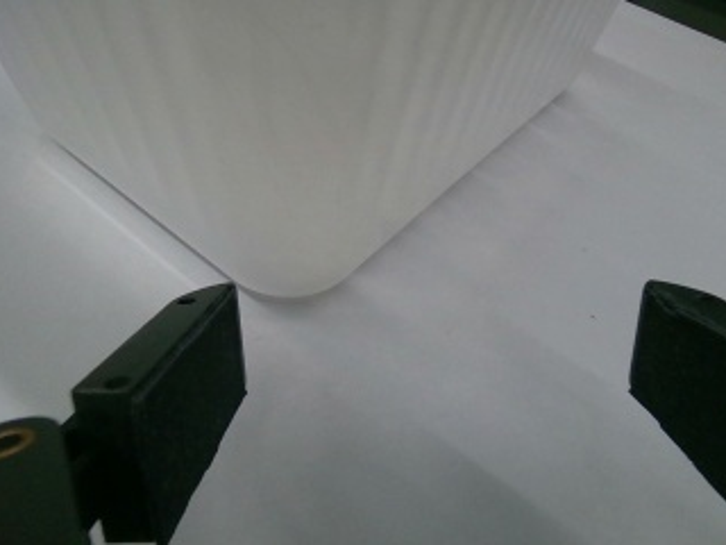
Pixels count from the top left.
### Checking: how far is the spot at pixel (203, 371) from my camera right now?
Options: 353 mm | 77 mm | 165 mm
77 mm

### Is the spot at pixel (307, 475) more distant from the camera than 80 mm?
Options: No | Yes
Yes

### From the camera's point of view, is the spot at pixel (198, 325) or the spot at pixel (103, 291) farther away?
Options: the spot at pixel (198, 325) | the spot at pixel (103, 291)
the spot at pixel (103, 291)

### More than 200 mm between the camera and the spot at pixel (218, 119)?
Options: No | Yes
No

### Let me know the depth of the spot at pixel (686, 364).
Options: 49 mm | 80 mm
80 mm

